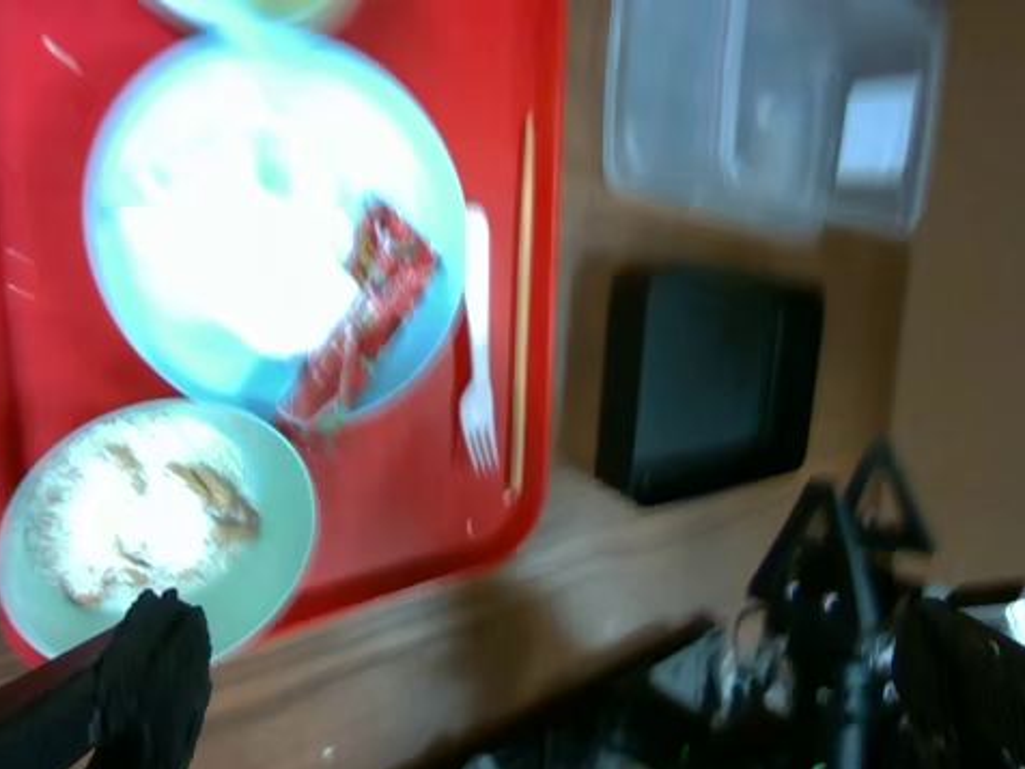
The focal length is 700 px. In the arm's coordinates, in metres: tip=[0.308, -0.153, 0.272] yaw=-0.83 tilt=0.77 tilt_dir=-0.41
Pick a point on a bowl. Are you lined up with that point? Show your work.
Bowl: at (242, 599)
Where the gripper would land if lowered vertically: (117, 380)
Gap right in the image ≈ 0.040 m
Gap up in the image ≈ -0.110 m
Image right, in the arm's axes = (cos(yaw), sin(yaw)) = (cos(-0.83), sin(-0.83)) = (0.675, -0.738)
Image up, in the arm's axes = (-sin(yaw), cos(yaw)) = (0.738, 0.675)
Move = gap right · image right + gap up · image up = 0.040 · (0.675, -0.738) + (-0.110) · (0.738, 0.675) = (-0.054, -0.104) m
Target = tip + move = (0.308, -0.153) + (-0.054, -0.104) = (0.254, -0.257) m
Length of the move = √((-0.054)² + (-0.104)²) = 0.117 m
Lined up (within 0.02 m)? 0.117 ≥ 0.02, so no
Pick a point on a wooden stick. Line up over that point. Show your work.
Wooden stick: at (530, 128)
Where the gripper would land if lowered vertically: (117, 380)
Gap right in the image ≈ 0.237 m
Gap up in the image ≈ 0.137 m
Image right, in the arm's axes = (cos(yaw), sin(yaw)) = (cos(-0.83), sin(-0.83)) = (0.675, -0.738)
Image up, in the arm's axes = (-sin(yaw), cos(yaw)) = (0.738, 0.675)
Move = gap right · image right + gap up · image up = 0.237 · (0.675, -0.738) + 0.137 · (0.738, 0.675) = (0.261, -0.082) m
Target = tip + move = (0.308, -0.153) + (0.261, -0.082) = (0.569, -0.235) m
Length of the move = √(0.261² + (-0.082)²) = 0.274 m
Already lined up (within 0.02 m)? 0.274 ≥ 0.02, so no
